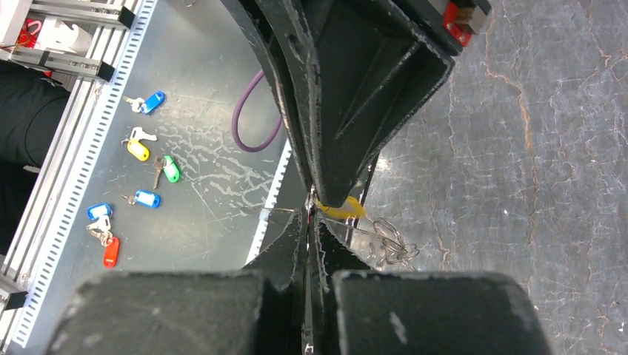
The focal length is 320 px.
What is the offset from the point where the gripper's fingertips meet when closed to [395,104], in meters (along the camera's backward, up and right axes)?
(0.012, 0.049, 0.037)

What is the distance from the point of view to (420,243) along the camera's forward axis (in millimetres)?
388

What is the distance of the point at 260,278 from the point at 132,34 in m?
0.692

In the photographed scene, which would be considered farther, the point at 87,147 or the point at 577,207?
the point at 87,147

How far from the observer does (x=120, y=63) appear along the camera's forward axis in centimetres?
57.8

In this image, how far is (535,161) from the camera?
14.47 inches

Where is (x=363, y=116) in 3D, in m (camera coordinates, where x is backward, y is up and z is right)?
(-0.133, 0.026, 0.021)

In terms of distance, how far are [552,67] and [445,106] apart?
12.7cm

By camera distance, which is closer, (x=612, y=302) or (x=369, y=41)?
(x=369, y=41)

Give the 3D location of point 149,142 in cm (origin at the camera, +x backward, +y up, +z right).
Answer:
(-52.8, 6.0, -26.9)

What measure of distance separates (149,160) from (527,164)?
53.8cm

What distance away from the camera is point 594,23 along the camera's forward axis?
37.4cm

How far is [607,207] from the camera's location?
34.1 cm

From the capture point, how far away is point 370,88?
12.3cm

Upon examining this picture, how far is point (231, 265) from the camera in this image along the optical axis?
1.479 ft

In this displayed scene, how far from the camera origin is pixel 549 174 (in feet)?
1.184

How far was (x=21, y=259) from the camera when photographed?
569 millimetres

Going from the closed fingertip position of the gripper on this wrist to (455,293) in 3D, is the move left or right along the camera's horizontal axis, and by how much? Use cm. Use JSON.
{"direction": "right", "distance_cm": 1.6}

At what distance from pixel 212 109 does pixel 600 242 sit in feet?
1.719

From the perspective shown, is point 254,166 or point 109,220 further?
point 109,220

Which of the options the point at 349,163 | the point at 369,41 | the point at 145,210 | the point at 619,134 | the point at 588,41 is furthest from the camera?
the point at 145,210

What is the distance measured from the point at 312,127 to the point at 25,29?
847 mm

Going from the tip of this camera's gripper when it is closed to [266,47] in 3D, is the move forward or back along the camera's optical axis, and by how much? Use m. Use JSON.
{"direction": "back", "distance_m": 0.032}

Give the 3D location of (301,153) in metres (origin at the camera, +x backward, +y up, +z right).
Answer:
(-0.144, 0.011, -0.005)

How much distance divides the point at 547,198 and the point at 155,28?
0.653 meters

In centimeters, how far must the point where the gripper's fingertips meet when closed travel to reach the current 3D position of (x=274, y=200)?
30.3

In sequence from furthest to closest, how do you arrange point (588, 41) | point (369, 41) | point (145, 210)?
1. point (145, 210)
2. point (588, 41)
3. point (369, 41)
